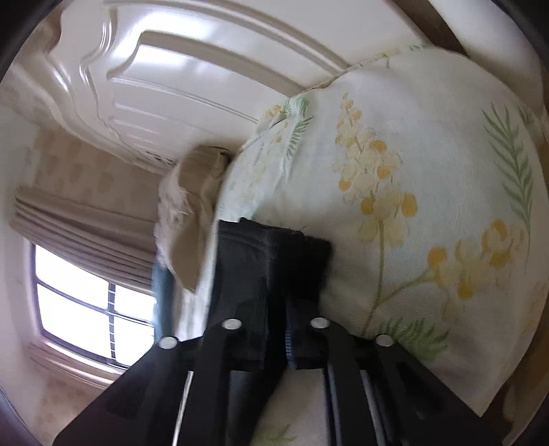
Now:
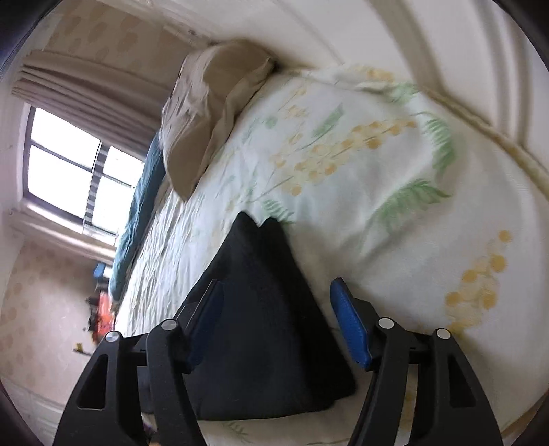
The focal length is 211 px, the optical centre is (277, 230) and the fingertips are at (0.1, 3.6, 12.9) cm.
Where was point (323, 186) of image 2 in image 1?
[262, 179]
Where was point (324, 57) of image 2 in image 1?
[247, 125]
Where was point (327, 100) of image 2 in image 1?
[256, 147]
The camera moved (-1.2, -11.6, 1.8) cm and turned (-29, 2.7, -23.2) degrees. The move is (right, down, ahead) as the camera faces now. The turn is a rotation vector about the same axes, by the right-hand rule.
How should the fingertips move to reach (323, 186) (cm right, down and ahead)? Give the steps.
Same point in image 1: (262, 179)
Lens distortion: small
Corrected for the turn = (262, 179) rotated by (29, -2.7, 23.2) degrees = (300, 34)
Shift in y = 34 - 186 = -152 px
Pixels from centre = 34 - 230 = -196 px
Depth = (focal length * move down - pixels from centre * move ahead) / shift = (211 * (-11.6) - (-196) * 1.8) / (-152) = (-2447.6 - (-352.8)) / (-152) = -2094.8 / (-152) = 13.8 cm
Right of the camera: about 3.1 cm
Down from the camera: about -3.0 cm
Offset = (right, down, depth) - fingertips = (3.1, -3.0, 13.8) - (0.1, 3.6, 12.9) = (3.0, -6.6, 0.9) cm
Would the fingertips close on that exact spot? no
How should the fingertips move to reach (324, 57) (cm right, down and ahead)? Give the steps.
Same point in image 1: (247, 125)
Lens distortion: too large to triangulate
Estimated depth: about 17.0 cm
Right of the camera: about 5.2 cm
Down from the camera: about -19.1 cm
Offset = (right, down, depth) - fingertips = (5.2, -19.1, 17.0) - (0.1, 3.6, 12.9) = (5.1, -22.7, 4.1) cm
Would the fingertips close on that exact spot? no
